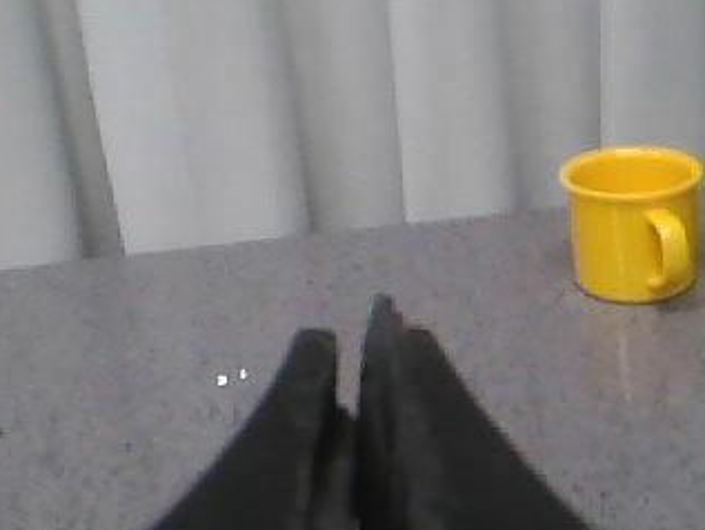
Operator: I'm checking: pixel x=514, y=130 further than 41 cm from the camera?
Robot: Yep
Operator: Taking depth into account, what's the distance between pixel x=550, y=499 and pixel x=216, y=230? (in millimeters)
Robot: 683 mm
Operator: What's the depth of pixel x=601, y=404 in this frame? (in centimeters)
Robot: 52.4 cm
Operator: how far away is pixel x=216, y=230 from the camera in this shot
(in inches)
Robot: 29.9 in
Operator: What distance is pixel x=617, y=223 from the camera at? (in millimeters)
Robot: 587 mm
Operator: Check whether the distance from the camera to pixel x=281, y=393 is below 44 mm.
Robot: Nope
